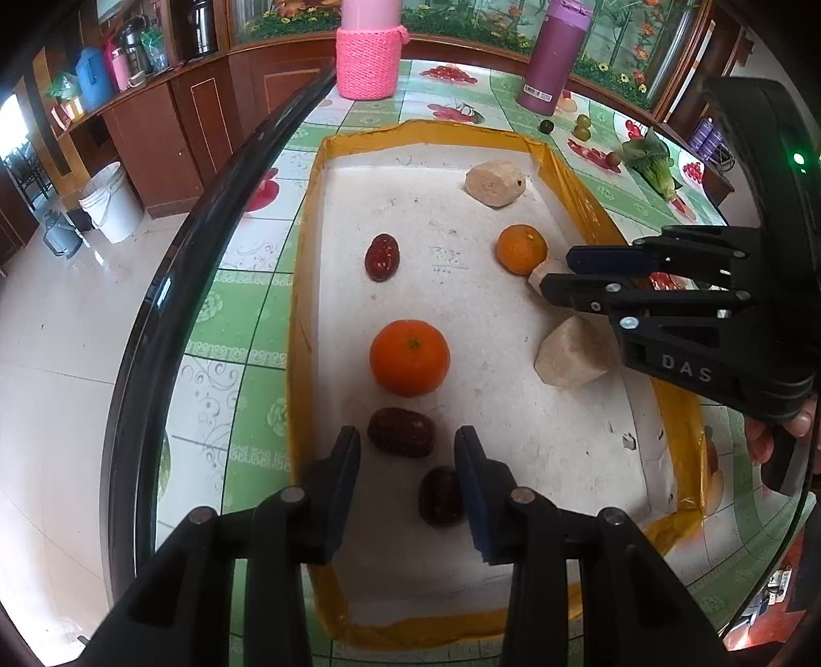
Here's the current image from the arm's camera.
> Teleop here, how wide is the red date at (x=382, y=256) so I can set the jaws?
0.020 m.
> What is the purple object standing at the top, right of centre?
Bottle
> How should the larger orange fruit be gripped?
Close the jaws gently around its sides so the skin isn't crushed.
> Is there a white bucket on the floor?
Yes, on the left.
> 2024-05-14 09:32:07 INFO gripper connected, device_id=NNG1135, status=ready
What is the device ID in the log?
NNG1135
